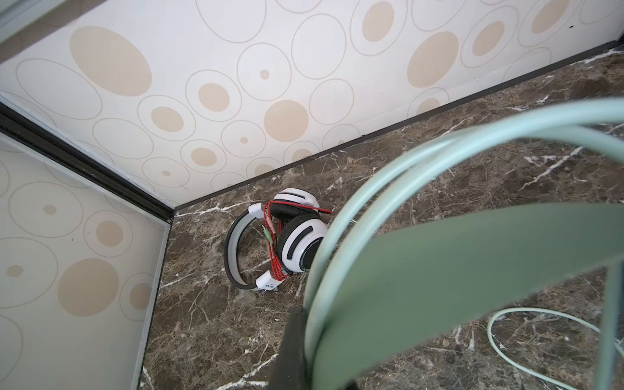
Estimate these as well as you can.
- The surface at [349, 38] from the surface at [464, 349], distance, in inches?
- 19.6 inches
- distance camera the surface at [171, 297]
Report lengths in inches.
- 19.1 inches
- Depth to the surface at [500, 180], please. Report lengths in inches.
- 15.5 inches
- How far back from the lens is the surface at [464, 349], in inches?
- 11.8 inches
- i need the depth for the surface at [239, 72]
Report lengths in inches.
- 16.2 inches
